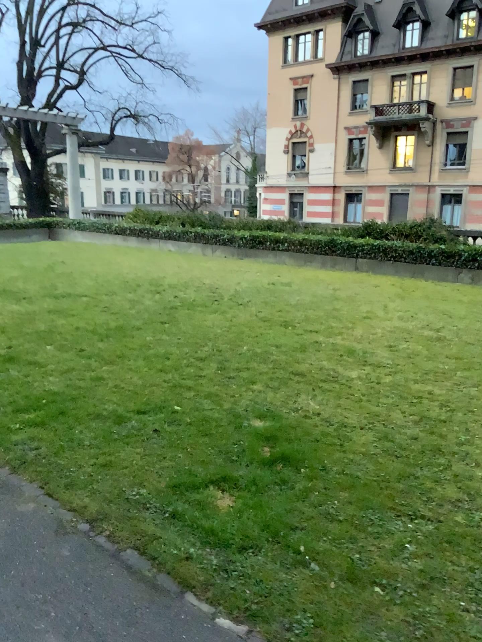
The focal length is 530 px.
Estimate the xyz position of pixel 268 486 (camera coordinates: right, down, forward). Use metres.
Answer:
(0.15, 0.91, 2.81)

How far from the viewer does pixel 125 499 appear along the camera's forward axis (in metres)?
2.70

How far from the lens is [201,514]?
2568 mm

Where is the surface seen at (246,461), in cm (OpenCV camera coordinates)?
(3, 85, 307)

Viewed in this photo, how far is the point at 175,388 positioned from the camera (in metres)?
4.24

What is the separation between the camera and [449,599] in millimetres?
2002

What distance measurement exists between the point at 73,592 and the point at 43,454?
1.26 m

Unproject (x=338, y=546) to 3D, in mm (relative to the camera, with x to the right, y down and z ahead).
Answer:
(433, 1019, 2338)

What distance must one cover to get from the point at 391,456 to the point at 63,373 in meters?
2.79

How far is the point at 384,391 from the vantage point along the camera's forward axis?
13.6ft

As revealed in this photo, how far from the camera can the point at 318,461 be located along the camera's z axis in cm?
307

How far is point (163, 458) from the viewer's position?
3.12 meters

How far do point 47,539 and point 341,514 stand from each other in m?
1.36

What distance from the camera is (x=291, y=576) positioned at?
84.4 inches

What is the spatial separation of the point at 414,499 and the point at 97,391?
8.17ft

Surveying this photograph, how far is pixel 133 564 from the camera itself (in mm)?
2234

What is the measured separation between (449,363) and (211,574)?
3420mm
